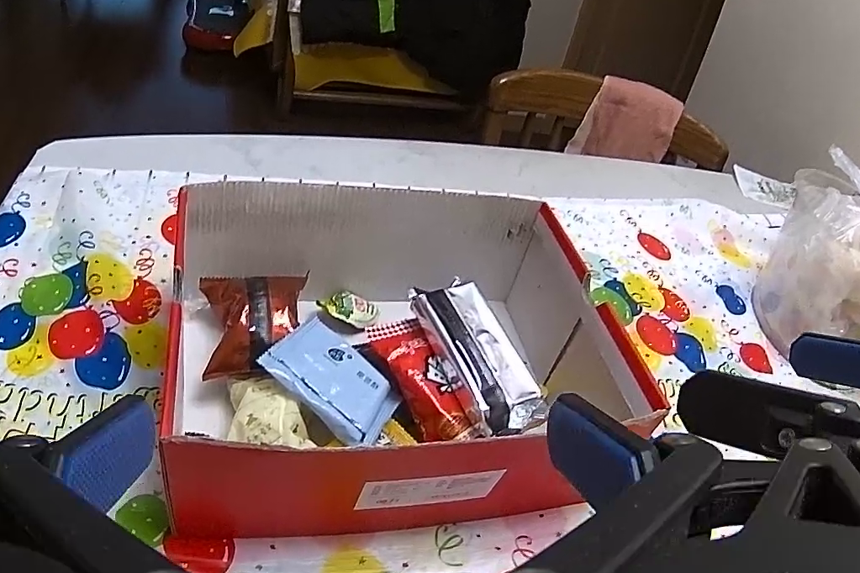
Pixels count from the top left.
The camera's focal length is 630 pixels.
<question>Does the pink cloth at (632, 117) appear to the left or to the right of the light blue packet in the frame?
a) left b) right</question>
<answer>b</answer>
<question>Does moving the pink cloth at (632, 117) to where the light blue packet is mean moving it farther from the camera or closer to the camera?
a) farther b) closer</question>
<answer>b</answer>
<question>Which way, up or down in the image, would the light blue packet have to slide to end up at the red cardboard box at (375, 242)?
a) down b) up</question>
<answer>b</answer>
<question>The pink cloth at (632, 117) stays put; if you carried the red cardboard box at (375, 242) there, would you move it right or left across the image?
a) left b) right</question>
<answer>b</answer>
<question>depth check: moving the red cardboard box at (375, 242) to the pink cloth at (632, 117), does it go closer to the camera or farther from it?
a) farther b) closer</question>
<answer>a</answer>
